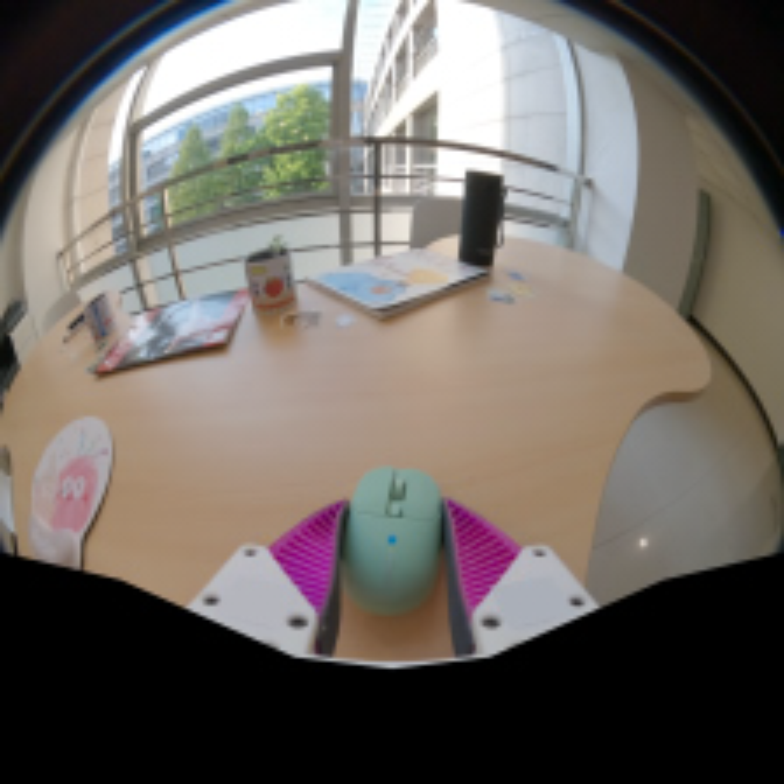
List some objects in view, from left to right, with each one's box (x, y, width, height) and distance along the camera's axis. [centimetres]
- magazine: [94, 290, 154, 84], 39.7 cm
- white mug: [245, 252, 53, 60], 38.5 cm
- magazine: [308, 248, 182, 70], 46.7 cm
- grey chair: [410, 196, 52, 52], 118.2 cm
- black cylindrical speaker: [458, 172, 46, 94], 49.7 cm

